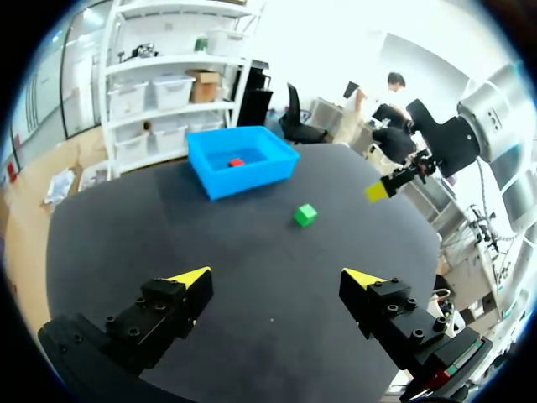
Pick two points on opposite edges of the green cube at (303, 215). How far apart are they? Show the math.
Actual size: about 4.7 cm
Opposite edges: (296, 223), (312, 207)
Size in pixels = sqrt((312 - 296)^2 + (223 - 207)^2) = 23 px
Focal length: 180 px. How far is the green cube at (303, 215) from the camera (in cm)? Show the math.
Distance = focal length * actual size / size in pixels = 180 * 4.7 / 23 = 36.8 cm
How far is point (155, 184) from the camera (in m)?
0.315
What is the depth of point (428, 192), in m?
1.890
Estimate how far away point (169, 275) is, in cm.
21.0
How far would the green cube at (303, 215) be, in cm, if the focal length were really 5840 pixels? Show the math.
Distance = focal length * actual size / size in pixels = 5840 * 4.7 / 23 = 1193.4 cm
